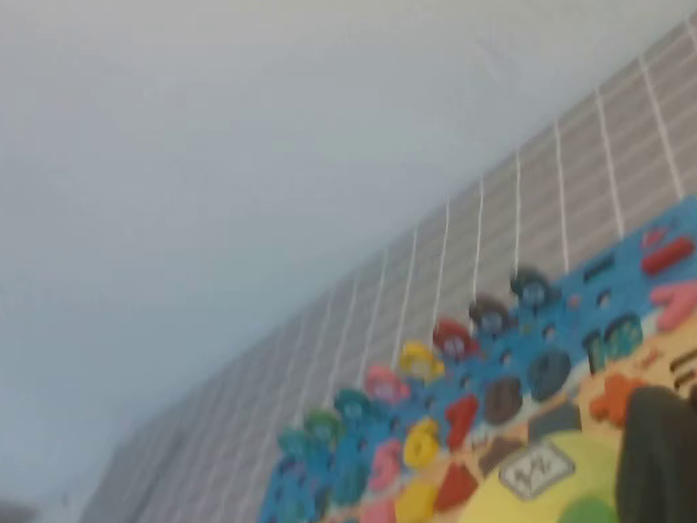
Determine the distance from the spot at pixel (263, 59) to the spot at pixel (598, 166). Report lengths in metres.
0.331 meters
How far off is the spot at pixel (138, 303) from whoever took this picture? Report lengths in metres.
1.014 meters
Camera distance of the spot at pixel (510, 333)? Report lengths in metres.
0.578 meters
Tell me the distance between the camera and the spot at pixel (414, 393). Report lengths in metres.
0.634 meters
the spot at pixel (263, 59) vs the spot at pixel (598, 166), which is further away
the spot at pixel (263, 59)
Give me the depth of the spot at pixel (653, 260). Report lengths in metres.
0.497 meters
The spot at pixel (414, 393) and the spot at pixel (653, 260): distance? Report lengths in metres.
0.219 meters
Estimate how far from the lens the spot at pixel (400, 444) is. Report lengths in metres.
0.599 meters
